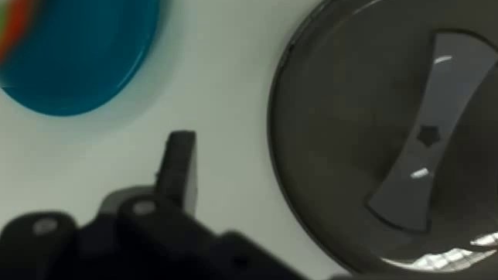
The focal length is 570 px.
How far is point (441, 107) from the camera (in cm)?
18.9
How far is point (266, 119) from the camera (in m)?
0.215
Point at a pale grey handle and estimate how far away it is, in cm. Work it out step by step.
Location: (466, 58)
Endpoints: (391, 224), (472, 35)
Size in the image = √((472 − 391)² + (224 − 35)²) = 206 px
Physical size ≈ 6.9 cm
Depth = focal length × physical size / size in the image = 570 × 6.9 / 206 = 19.1 cm
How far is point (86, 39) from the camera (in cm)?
23.7
